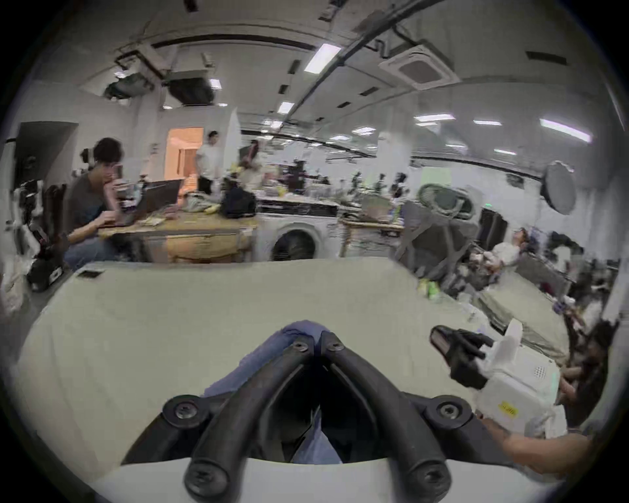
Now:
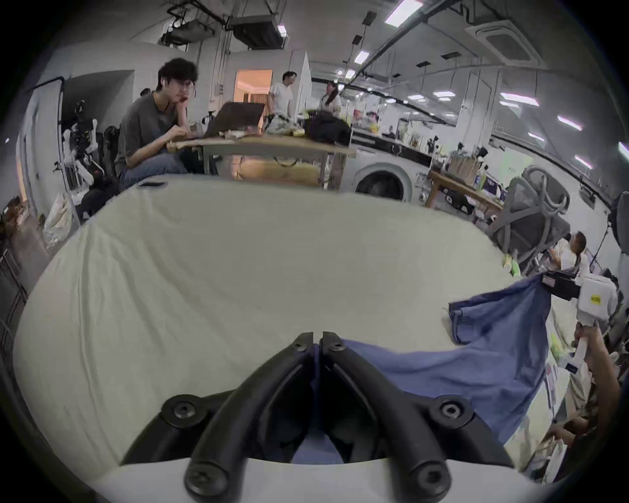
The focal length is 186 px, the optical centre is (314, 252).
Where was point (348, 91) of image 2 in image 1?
[275, 140]
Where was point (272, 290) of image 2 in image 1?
[187, 373]
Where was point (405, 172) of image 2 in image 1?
[315, 227]
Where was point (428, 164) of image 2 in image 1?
[335, 214]
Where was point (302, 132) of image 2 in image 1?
[216, 207]
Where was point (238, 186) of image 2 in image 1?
[163, 271]
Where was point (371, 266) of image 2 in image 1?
[264, 341]
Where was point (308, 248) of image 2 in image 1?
[213, 333]
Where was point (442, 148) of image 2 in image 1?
[366, 181]
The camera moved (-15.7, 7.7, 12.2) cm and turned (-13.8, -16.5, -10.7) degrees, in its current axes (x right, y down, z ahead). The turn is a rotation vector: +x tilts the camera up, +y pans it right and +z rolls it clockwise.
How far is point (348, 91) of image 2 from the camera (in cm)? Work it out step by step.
Same point in image 1: (275, 140)
Lens distortion: too large to triangulate
Depth ~ 505.5 cm
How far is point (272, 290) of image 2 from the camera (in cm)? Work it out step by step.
Same point in image 1: (187, 373)
Lens distortion: too large to triangulate
Depth ~ 32.2 cm
